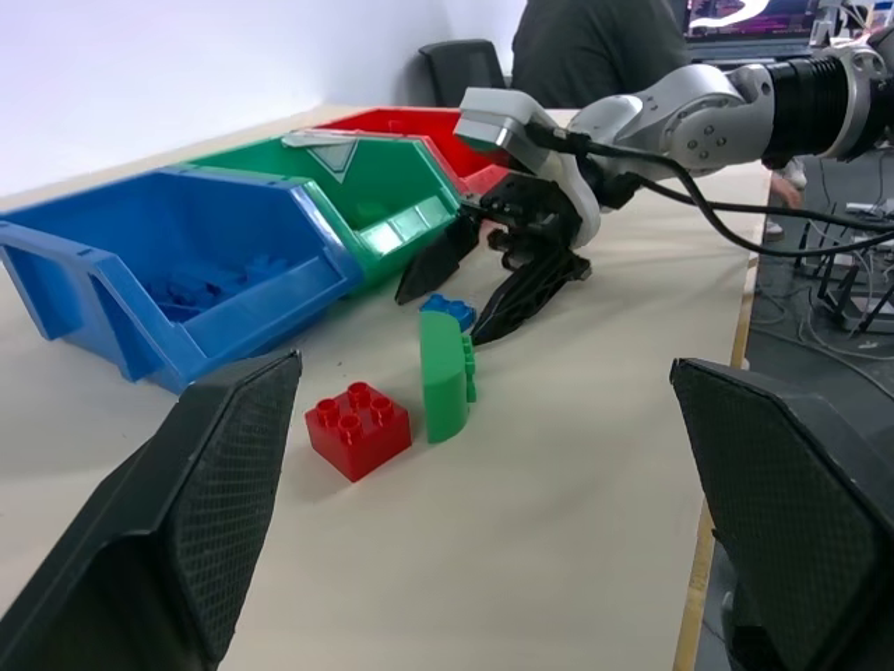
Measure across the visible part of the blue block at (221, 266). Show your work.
Real span ≈ 18.4 cm
Endpoints: (32, 318), (334, 236)
Span in pixels = √((334 - 32)² + (318 - 236)²) = 313 px
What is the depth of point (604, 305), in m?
0.314
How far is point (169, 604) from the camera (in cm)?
6.0
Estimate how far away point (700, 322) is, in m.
0.294
